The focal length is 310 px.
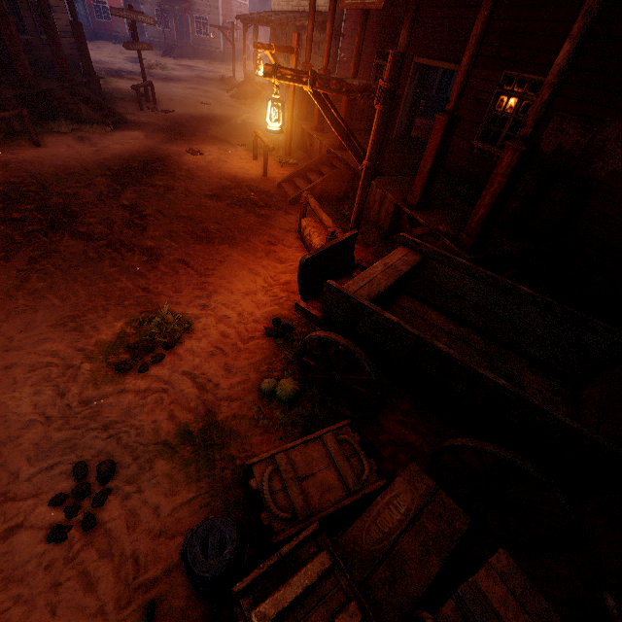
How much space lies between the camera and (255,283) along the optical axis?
18.1 ft

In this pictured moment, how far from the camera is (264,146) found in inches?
354

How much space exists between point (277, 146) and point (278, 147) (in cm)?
5

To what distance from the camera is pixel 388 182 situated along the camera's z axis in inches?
296

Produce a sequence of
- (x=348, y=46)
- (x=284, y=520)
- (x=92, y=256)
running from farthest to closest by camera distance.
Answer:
(x=348, y=46) → (x=92, y=256) → (x=284, y=520)

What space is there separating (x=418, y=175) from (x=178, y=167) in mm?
6961

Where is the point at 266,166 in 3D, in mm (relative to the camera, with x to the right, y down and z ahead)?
(-1329, -4336, 9344)

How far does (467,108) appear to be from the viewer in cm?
810

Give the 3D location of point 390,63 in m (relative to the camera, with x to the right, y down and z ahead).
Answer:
(0.86, -2.68, 3.37)

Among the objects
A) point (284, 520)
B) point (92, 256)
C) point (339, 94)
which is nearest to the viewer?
point (284, 520)

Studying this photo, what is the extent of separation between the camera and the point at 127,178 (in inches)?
323

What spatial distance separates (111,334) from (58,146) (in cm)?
868

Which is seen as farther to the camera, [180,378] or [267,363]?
[267,363]

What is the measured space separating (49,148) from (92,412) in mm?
9679

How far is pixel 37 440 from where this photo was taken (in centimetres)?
317

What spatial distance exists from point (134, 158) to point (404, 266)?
944 cm

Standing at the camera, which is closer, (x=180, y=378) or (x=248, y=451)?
(x=248, y=451)

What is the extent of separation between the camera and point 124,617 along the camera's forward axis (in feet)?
7.58

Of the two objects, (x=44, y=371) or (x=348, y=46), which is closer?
(x=44, y=371)

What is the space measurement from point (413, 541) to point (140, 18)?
63.5 feet

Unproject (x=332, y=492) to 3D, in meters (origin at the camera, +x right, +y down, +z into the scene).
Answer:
(0.18, 1.52, 2.62)

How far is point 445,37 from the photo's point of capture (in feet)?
27.7

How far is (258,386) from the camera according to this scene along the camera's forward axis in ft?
13.0
